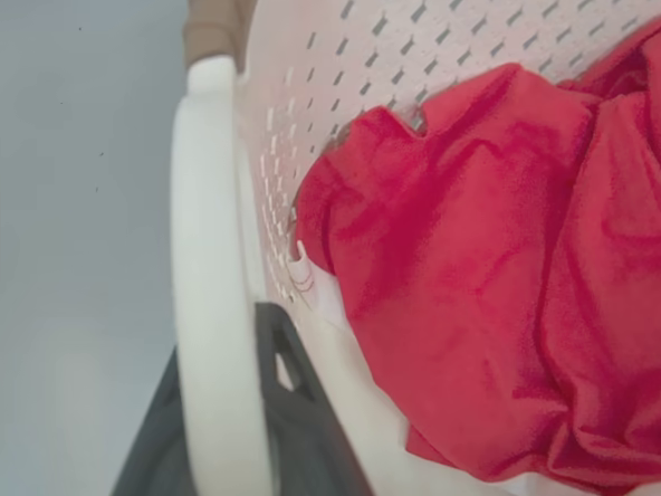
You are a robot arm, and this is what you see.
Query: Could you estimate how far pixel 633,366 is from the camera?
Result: 7.8 inches
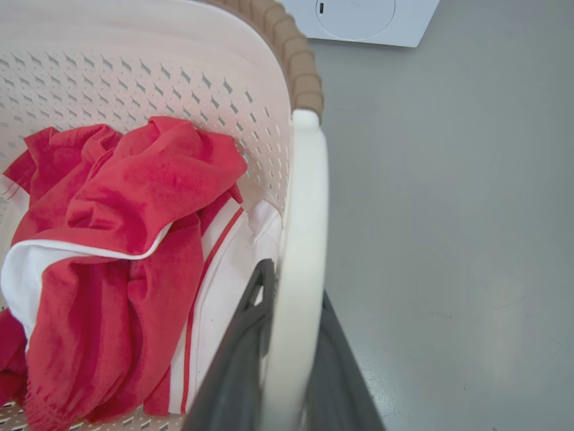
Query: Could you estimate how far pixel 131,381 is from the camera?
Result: 6.3 inches
